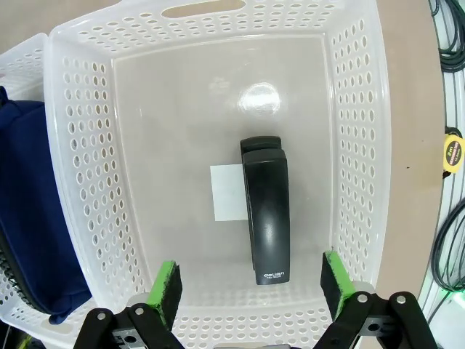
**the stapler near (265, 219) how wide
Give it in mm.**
29 mm

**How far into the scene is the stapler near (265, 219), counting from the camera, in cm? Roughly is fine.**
18 cm

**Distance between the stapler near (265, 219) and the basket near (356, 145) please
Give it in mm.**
88 mm

